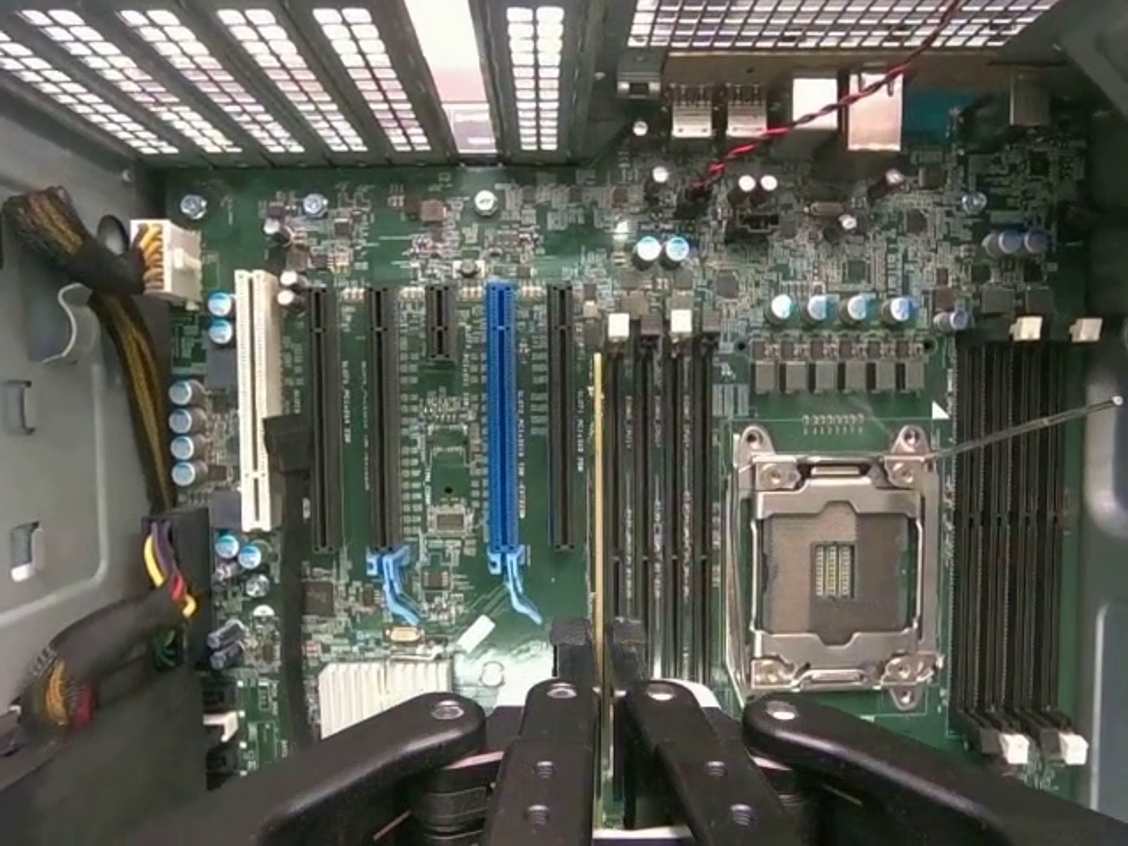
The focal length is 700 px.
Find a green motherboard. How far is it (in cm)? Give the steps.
Pixel: (416, 281)
Edge pixels: (207, 456), (963, 435)
Apparent size = √((963 - 207)² + (456 - 435)²) = 756 px
True size ≈ 26.6 cm
Depth = focal length × true size / apparent size = 700 × 26.6 / 756 = 24.6 cm
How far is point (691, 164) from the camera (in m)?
0.239
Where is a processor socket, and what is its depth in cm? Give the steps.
Pixel: (832, 533)
Edge pixels: (832, 455), (832, 690)
Apparent size = 690 - 455 = 235 px
True size ≈ 8.3 cm
Depth = focal length × true size / apparent size = 700 × 8.3 / 235 = 24.7 cm
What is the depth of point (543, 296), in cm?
24.1
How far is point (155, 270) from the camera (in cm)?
21.4
